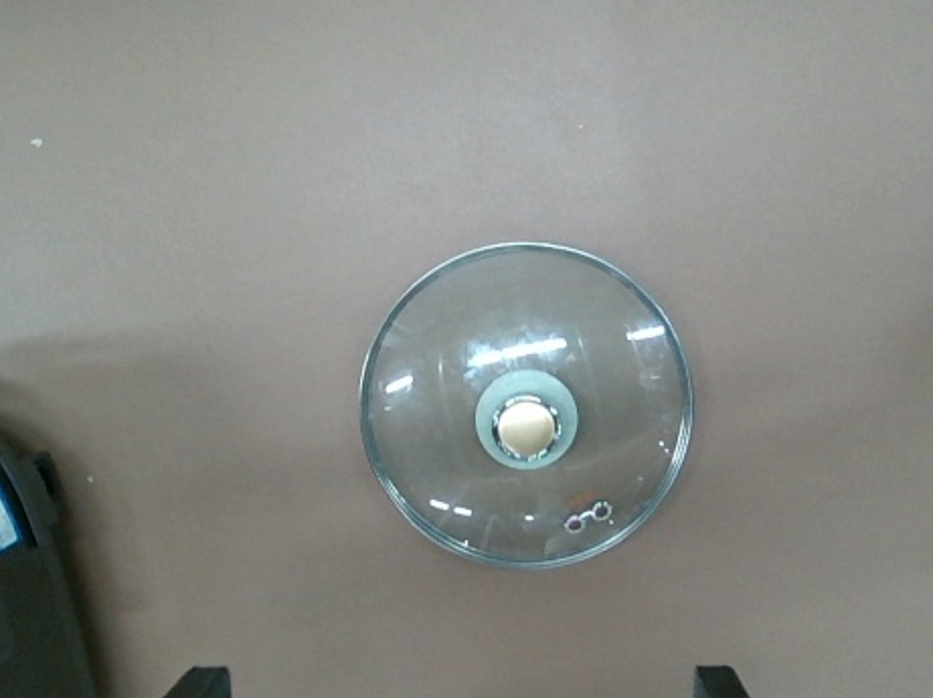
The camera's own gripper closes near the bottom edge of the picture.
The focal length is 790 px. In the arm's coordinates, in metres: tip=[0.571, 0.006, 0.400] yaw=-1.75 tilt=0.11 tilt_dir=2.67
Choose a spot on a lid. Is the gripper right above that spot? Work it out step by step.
Lid: at (529, 391)
Where the gripper would land: (516, 374)
Offset right in the image ≈ 0.009 m
Offset up in the image ≈ -0.009 m
Image right, in the arm's axes = (cos(yaw), sin(yaw)) = (cos(-1.75), sin(-1.75)) = (-0.178, -0.984)
Image up, in the arm's axes = (-sin(yaw), cos(yaw)) = (0.984, -0.178)
Move = offset right × image right + offset up × image up = 0.009 × (-0.178, -0.984) + (-0.009) × (0.984, -0.178) = (-0.010, -0.007) m
New position = tip + move = (0.571, 0.006) + (-0.010, -0.007) = (0.561, -0.001) m
Length of the move = √((-0.010)² + (-0.007)²) = 0.012 m
Lined up (within 0.02 m)? 0.012 < 0.02, so yes
